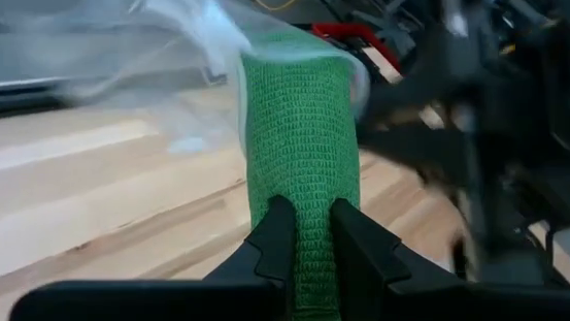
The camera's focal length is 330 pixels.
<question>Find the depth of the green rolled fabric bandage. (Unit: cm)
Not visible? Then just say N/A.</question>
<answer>Around 10.5 cm.</answer>
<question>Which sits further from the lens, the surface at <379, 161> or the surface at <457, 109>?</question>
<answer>The surface at <379, 161> is farther.</answer>
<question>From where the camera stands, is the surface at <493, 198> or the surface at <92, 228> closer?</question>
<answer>The closer one is the surface at <493, 198>.</answer>
